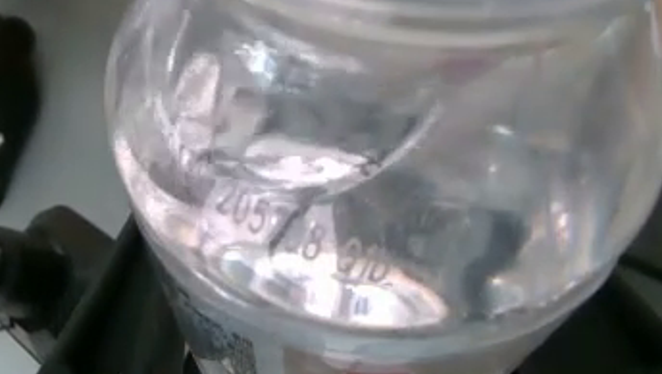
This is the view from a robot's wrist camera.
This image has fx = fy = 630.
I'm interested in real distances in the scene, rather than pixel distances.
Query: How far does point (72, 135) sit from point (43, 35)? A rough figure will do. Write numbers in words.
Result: thirty-two centimetres
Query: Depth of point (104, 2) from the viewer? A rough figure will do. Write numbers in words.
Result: one hundred fifty-seven centimetres
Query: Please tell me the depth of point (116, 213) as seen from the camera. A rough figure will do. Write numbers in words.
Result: one hundred forty-five centimetres
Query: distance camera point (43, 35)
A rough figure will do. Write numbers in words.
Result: one hundred sixty-six centimetres
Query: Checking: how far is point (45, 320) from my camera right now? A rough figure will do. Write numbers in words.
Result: fifty-six centimetres
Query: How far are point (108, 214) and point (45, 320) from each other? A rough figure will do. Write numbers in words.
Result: ninety-three centimetres
